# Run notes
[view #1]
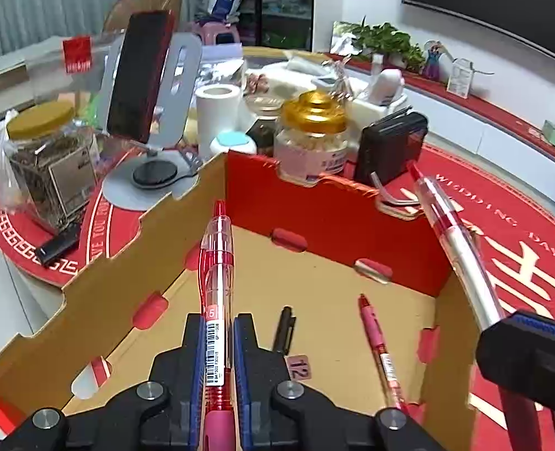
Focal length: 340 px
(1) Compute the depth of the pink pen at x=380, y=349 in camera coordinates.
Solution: 0.256 m
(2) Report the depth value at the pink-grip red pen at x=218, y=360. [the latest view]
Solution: 0.103 m
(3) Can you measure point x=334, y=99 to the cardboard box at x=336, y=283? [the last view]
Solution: 0.270 m
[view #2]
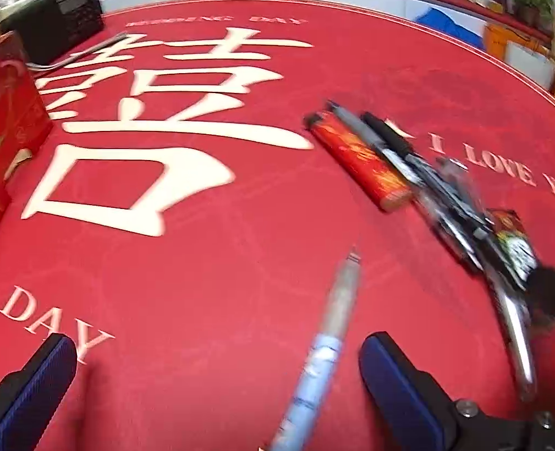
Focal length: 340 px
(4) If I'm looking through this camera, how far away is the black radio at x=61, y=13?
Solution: 0.311 m
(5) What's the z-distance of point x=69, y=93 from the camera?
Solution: 0.260 m
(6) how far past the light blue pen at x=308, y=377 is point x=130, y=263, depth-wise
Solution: 0.031 m
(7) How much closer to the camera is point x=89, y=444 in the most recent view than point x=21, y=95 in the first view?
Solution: 0.787 m
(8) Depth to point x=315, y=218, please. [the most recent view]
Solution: 0.160 m
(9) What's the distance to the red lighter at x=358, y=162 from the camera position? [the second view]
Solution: 0.172 m
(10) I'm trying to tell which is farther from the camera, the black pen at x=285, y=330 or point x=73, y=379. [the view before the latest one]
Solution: The black pen at x=285, y=330
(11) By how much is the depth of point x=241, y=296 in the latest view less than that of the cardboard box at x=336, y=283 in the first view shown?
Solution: 0.183 m
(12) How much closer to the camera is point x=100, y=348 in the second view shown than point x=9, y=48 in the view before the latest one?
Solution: 1.191 m
